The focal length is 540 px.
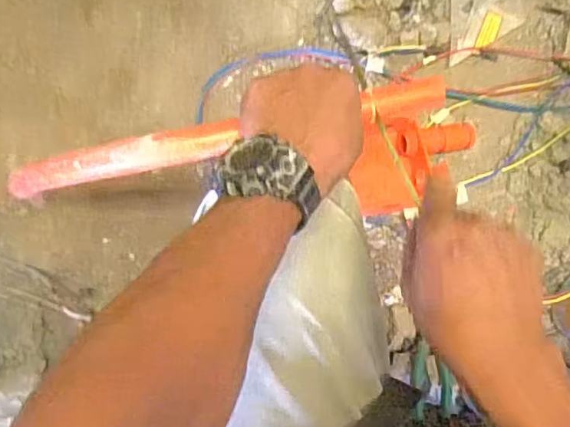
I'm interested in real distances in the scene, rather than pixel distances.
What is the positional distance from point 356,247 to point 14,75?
22.41 inches

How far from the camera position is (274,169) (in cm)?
33.6

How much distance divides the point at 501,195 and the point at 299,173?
543mm

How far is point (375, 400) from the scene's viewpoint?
446 mm

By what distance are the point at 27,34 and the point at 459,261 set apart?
2.266 feet

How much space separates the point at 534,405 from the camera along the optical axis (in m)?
0.295

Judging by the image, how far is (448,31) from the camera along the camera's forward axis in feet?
2.668

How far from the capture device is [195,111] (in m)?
0.778

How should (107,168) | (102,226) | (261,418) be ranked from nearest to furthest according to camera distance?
(261,418), (107,168), (102,226)

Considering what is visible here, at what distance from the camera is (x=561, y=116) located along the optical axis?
31.88 inches

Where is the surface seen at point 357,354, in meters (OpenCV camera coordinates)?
(0.062, 0.119, 0.440)

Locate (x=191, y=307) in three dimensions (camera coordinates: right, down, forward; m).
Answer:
(-0.048, 0.049, 0.277)

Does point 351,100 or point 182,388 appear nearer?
point 182,388

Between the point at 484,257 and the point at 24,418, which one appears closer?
the point at 24,418

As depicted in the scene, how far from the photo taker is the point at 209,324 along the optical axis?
0.276 m

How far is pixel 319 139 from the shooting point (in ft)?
1.273

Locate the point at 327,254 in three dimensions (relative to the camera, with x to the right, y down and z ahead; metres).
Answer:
(0.035, 0.033, 0.423)

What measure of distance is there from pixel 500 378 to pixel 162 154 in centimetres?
29.6

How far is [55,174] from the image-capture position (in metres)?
0.453

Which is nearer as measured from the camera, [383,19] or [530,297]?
[530,297]

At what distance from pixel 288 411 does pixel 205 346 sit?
0.539ft

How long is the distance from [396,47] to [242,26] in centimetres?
22.9

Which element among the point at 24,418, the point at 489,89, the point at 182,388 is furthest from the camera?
the point at 489,89
